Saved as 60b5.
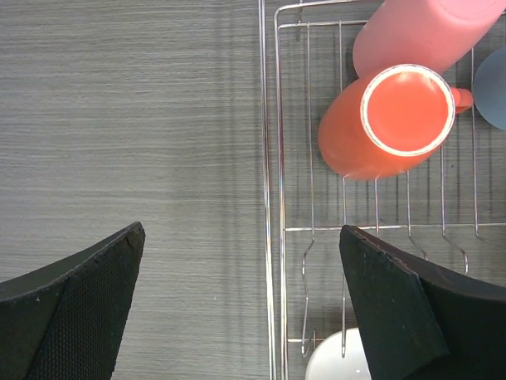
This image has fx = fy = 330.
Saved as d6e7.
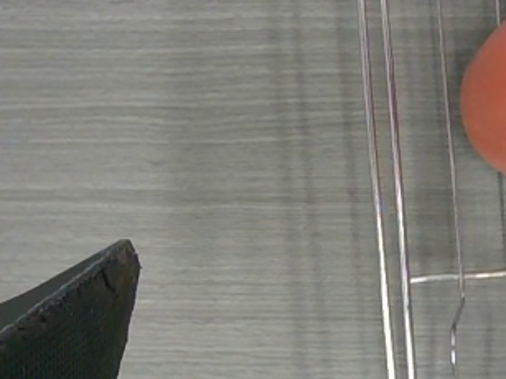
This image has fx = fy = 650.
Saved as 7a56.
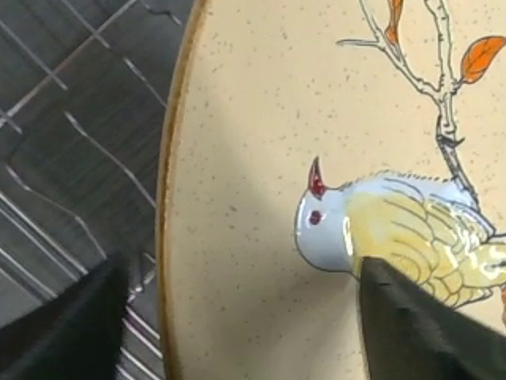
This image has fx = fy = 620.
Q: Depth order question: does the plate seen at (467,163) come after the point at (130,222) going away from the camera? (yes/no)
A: No
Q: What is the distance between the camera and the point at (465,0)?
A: 15.9 centimetres
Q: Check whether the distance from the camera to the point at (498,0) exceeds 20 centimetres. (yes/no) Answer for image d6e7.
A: Yes
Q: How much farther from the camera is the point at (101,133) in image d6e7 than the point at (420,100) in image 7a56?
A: 21.3 centimetres
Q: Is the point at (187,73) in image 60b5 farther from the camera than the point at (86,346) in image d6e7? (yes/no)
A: Yes
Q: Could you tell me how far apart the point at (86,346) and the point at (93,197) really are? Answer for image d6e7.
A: 25.3 centimetres
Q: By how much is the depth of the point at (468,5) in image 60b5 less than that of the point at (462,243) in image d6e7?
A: 14.5 centimetres
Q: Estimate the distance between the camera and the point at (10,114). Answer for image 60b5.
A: 35.0 centimetres
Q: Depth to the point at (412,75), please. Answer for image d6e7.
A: 34.1 centimetres
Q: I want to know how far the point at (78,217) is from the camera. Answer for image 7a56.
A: 33.8 centimetres
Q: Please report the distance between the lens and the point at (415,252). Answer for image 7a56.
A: 16.1 centimetres
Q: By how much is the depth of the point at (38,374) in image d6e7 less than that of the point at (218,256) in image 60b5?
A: 23.1 centimetres
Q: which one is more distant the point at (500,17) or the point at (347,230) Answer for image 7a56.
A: The point at (500,17)
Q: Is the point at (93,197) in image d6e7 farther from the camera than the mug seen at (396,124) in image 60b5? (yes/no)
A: Yes
